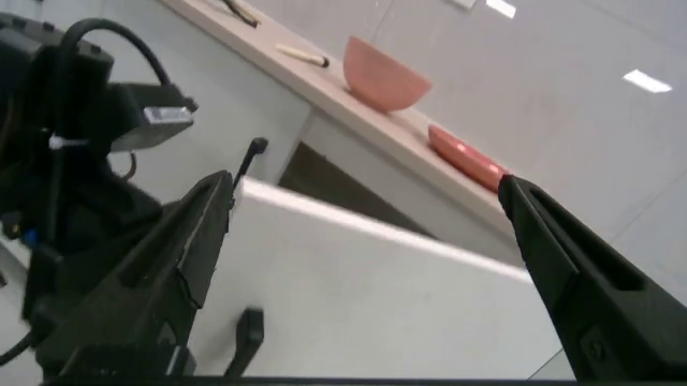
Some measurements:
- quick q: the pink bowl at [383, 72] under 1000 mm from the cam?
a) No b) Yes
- b)
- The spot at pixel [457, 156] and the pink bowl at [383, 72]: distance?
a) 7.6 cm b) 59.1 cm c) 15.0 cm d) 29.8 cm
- c)
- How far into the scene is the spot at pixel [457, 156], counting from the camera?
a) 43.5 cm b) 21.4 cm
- a)
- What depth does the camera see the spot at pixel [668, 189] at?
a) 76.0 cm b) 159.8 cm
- a)
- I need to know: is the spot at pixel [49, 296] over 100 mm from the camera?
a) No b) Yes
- b)
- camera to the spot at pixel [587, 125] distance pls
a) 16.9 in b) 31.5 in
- b)
